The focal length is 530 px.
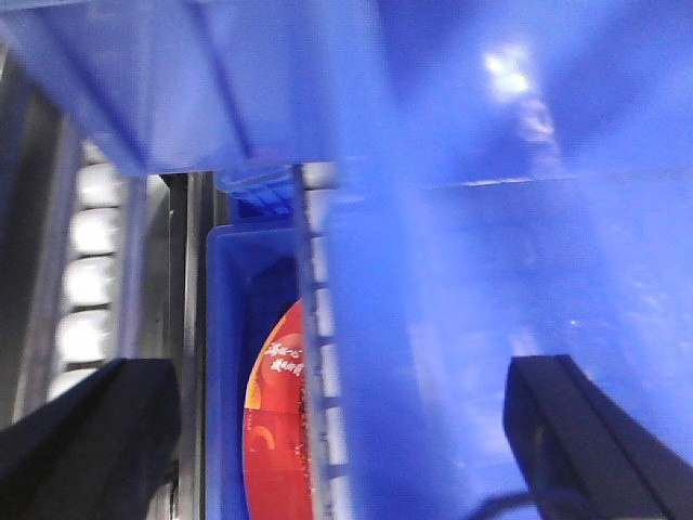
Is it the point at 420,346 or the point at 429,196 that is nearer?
the point at 420,346

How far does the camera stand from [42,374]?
33.3 centimetres

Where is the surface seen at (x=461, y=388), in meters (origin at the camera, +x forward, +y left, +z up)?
(0.299, -0.072, -0.085)

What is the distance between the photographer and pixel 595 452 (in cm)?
8.2

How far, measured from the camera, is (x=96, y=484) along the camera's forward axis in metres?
0.08

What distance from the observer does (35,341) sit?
0.35 metres

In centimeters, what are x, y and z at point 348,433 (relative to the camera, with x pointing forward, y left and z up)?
(14.7, -0.4, -5.4)

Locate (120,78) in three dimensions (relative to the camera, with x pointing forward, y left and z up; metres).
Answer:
(0.288, 0.113, 0.083)

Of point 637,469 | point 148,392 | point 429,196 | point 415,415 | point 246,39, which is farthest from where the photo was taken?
point 429,196

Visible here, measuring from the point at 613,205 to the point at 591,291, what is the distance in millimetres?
65

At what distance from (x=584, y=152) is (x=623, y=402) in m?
0.14

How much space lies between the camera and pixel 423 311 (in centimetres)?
14.8

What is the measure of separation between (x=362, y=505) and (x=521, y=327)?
0.20m

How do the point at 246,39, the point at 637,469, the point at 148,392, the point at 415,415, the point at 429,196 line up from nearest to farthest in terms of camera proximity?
the point at 637,469, the point at 148,392, the point at 415,415, the point at 246,39, the point at 429,196

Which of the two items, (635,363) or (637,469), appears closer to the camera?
(637,469)

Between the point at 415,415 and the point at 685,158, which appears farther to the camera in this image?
the point at 685,158

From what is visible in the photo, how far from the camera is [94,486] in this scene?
80 millimetres

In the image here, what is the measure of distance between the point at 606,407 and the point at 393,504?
0.07 meters

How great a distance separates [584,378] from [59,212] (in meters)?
0.39

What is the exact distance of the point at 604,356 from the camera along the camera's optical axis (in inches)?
11.93

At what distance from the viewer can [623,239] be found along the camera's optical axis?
13.04 inches

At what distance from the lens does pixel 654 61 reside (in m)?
0.26

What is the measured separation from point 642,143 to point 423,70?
15.4 centimetres
